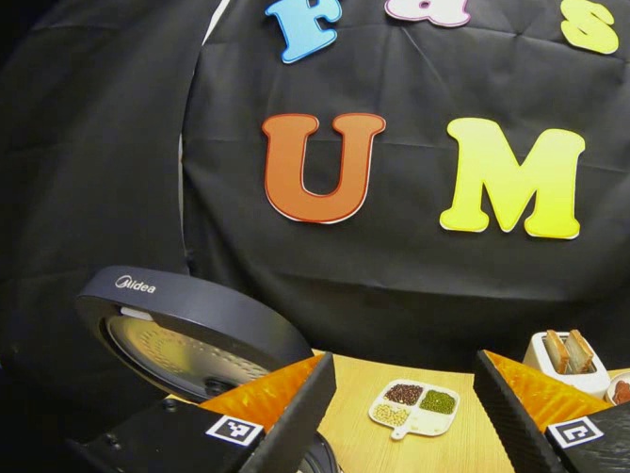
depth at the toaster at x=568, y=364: 31cm
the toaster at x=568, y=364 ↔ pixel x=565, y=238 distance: 37cm
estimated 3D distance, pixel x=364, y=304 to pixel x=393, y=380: 22cm
